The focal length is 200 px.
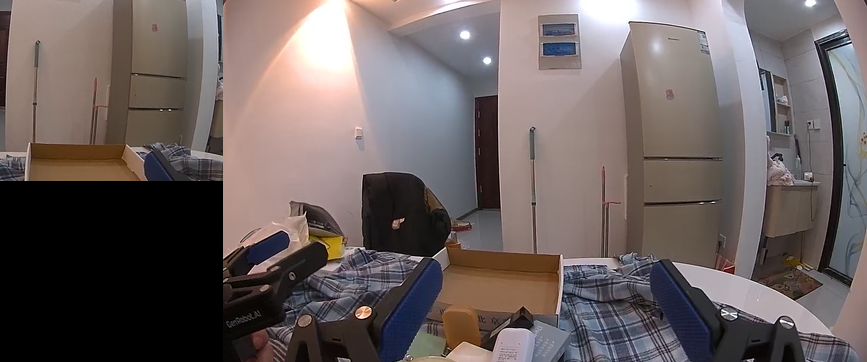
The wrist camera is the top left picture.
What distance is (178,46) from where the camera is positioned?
1543 millimetres

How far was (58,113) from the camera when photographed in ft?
5.773

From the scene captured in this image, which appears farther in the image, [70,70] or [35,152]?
[70,70]

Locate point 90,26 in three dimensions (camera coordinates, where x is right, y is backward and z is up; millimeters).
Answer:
(-176, -1798, 587)

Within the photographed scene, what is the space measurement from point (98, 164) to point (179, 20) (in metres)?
1.435

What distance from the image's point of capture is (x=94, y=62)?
1837mm

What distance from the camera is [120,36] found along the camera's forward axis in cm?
165.7

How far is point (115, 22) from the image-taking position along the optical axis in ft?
5.796

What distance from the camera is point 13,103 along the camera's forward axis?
1.618 m

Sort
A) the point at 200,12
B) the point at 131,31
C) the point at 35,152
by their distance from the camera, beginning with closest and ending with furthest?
the point at 35,152
the point at 131,31
the point at 200,12

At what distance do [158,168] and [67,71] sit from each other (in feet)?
5.666

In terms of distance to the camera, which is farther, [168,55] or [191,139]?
[191,139]

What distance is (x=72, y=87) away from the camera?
1.787 meters

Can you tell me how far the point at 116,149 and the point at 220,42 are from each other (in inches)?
99.25

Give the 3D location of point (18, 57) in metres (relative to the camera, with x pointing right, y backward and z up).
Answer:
(-0.795, -1.604, 0.289)

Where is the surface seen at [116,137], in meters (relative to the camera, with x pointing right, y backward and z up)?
(0.048, -1.673, -0.388)

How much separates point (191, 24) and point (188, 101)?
0.760 metres

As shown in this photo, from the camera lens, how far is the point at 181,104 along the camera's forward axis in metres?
1.617

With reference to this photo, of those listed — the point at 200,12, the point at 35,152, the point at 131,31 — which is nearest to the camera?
the point at 35,152

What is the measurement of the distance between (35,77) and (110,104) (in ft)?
2.351

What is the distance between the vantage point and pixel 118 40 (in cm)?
170.5

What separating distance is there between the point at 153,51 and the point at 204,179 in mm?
1168
